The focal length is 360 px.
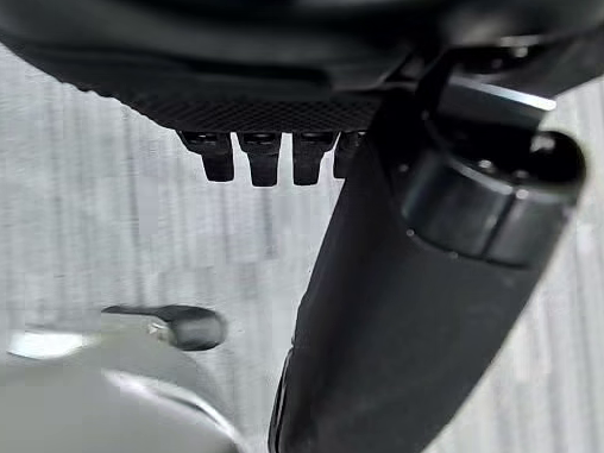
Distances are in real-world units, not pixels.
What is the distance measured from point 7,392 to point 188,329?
0.48m

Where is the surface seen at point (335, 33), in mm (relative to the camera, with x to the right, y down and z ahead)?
(4, -25, 48)

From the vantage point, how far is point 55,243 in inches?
22.09

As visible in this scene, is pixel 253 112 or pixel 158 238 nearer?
pixel 253 112

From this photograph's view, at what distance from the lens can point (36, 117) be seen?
0.57m

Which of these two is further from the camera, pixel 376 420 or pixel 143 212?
pixel 143 212

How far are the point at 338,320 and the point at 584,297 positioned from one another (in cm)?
92.0

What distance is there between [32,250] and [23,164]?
5.38 inches

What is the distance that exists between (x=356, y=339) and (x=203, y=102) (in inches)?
2.08

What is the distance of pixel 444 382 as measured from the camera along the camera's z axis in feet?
0.22

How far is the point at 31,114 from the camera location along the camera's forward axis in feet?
1.85

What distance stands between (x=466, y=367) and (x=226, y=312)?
57.1cm

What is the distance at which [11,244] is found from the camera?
0.55 m

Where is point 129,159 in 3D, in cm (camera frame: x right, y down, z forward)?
(-28.4, -10.9, 58.7)

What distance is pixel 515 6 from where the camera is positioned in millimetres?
45

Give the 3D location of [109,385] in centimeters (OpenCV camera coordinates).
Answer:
(-8.2, 6.8, 15.1)

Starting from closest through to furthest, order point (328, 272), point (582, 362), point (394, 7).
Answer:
point (394, 7) → point (328, 272) → point (582, 362)

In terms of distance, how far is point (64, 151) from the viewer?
571 mm

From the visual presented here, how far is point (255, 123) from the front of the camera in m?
0.08

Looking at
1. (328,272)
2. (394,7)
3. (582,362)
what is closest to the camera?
(394,7)

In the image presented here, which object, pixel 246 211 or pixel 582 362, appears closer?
pixel 246 211

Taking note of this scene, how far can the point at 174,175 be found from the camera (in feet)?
1.97

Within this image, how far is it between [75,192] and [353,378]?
631 mm
